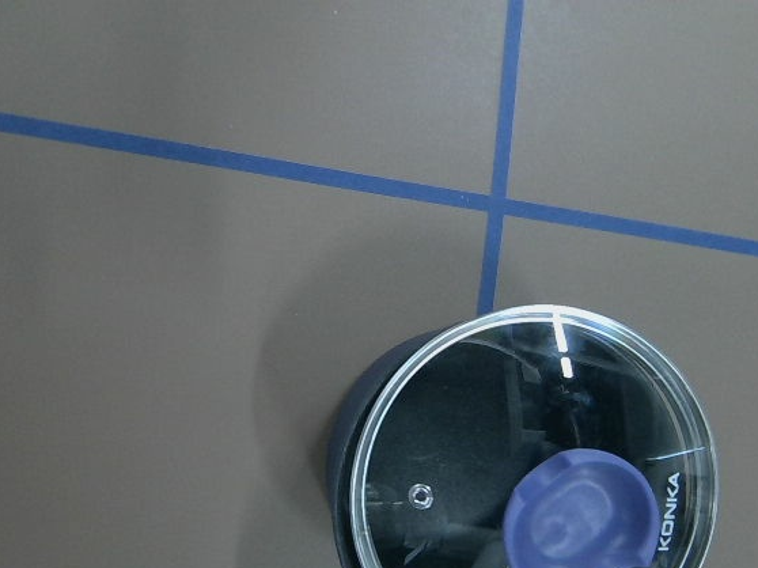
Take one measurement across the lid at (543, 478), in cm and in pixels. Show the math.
Real size ~ 17.3 cm
Edges: (351, 478), (715, 478)
Size in pixels = 715 - 351 = 364 px
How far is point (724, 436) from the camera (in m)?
0.408
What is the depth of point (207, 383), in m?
0.353
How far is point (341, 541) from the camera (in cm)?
27.9
